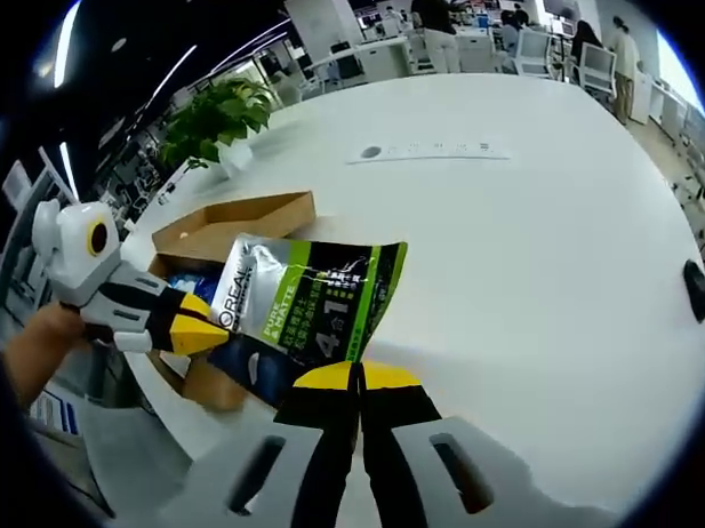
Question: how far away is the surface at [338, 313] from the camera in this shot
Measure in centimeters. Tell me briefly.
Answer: Looks like 14.3 cm.

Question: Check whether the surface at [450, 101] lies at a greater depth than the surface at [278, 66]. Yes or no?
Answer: no

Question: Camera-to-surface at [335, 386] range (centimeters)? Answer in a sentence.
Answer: I'd say 8.4 cm.

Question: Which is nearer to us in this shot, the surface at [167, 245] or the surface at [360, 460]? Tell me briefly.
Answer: The surface at [360, 460], it seems.

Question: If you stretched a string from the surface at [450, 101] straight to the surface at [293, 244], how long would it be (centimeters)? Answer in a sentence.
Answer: My estimate is 57.5 cm.

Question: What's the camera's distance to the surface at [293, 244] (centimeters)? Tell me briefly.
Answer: Maybe 17.0 cm.

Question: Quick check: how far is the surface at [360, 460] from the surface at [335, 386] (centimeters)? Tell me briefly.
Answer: Estimated: 15.7 cm.

